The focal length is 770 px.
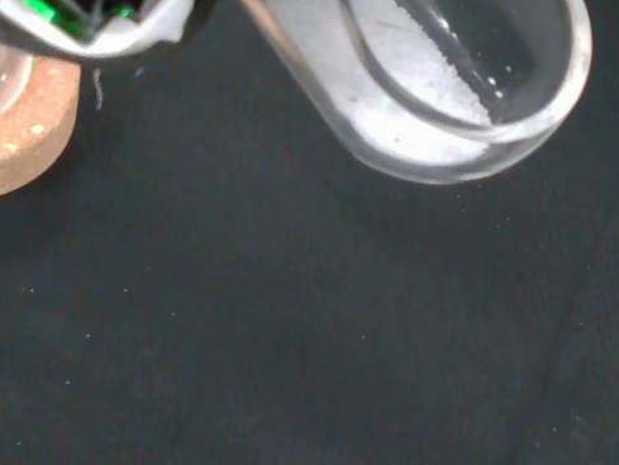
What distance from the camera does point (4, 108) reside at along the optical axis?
24.6cm

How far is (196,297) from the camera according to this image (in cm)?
27.7

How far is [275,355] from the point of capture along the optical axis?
27.9 centimetres

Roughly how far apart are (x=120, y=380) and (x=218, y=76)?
0.408 feet

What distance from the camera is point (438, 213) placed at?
0.321m

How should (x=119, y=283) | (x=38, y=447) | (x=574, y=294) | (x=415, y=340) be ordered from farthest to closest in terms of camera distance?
(x=574, y=294)
(x=415, y=340)
(x=119, y=283)
(x=38, y=447)

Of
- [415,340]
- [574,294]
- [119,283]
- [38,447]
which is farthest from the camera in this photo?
[574,294]

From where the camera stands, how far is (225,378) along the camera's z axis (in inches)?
10.67

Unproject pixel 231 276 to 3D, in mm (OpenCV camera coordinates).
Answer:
(-29, 16, 284)

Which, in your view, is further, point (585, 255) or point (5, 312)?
point (585, 255)

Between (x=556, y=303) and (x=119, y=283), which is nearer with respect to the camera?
(x=119, y=283)

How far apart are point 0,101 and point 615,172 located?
0.264 meters

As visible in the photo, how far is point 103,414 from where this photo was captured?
0.255 metres

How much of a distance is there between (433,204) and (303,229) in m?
0.060

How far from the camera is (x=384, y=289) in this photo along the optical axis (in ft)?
0.988

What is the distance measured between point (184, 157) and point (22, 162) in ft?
0.198

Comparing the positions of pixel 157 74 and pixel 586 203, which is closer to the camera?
pixel 157 74

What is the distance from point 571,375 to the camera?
0.314 metres

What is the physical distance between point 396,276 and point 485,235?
47mm

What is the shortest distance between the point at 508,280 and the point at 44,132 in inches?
7.39

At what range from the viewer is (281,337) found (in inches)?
11.10

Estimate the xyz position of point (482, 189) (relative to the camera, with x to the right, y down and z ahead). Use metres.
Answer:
(0.075, -0.019, 0.332)

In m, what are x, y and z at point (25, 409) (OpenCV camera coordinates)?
(-0.088, 0.055, 0.249)
